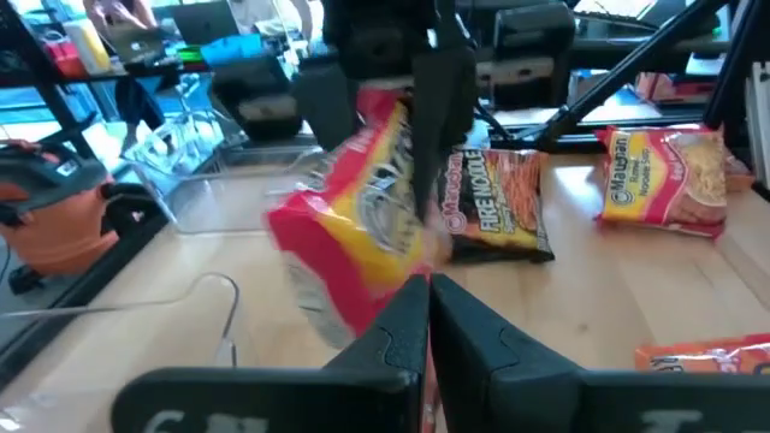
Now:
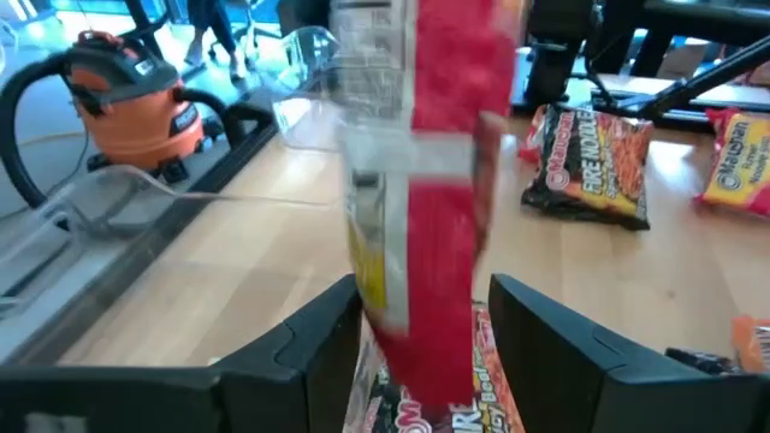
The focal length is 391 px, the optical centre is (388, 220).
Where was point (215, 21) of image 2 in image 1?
[148, 113]
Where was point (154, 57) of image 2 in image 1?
[79, 157]
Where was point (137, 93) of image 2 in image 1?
[60, 196]
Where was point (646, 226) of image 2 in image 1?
[551, 257]
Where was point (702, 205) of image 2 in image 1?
[603, 224]
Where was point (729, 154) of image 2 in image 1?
[617, 170]
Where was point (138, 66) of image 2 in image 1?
[60, 169]
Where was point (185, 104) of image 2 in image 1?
[116, 199]
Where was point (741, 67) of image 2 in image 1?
[610, 89]
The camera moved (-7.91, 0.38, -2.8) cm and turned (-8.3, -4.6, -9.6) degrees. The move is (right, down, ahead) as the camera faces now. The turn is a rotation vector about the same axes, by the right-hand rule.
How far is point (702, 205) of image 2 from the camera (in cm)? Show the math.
Match in image 1: (603, 224)
Lens distortion: small
Without the rotation = (603, 224) rotated by (8.3, 4.6, 9.6) degrees = (647, 207)
Disparity in x = 647 − 702 = -55 px
Pixels from centre = 647 − 388 = 259 px
Depth = (focal length × move right − pixels from centre × move ahead) / disparity = (391 × (-7.91) − 259 × (-2.8)) / (-55) = (-3092.81 − (-725.2)) / (-55) = -2367.61 / (-55) = 43.0 cm
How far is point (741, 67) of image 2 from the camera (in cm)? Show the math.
Match in image 1: (610, 89)
Lens distortion: small
Without the rotation = (610, 89) rotated by (8.3, 4.6, 9.6) degrees = (694, 61)
Disparity in x = 694 − 741 = -47 px
Pixels from centre = 694 − 388 = 306 px
Depth = (focal length × move right − pixels from centre × move ahead) / disparity = (391 × (-7.91) − 306 × (-2.8)) / (-47) = (-3092.81 − (-856.8)) / (-47) = -2236.01 / (-47) = 47.6 cm
